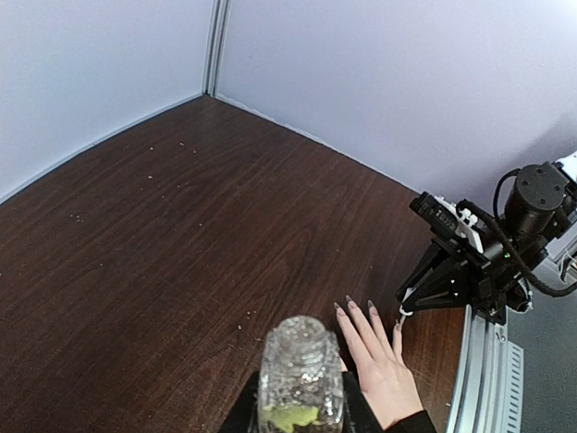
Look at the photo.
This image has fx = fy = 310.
Q1. the depth at pixel <251, 67>?
A1. 70 cm.

Q2. At what distance from the camera does pixel <137, 265> appear?
A2. 35 cm.

Q3. pixel <212, 120> vs pixel <295, 352>, which is further away
A3. Pixel <212, 120>.

Q4. How much further from the camera does pixel <128, 142> appear to be than pixel <476, 336>?
A4. 15 cm.

Q5. Depth to pixel <378, 278>, please.
A5. 43 cm.

Q6. How long would a straight line from pixel <212, 120> to pixel <137, 265> be?
A6. 40 cm.

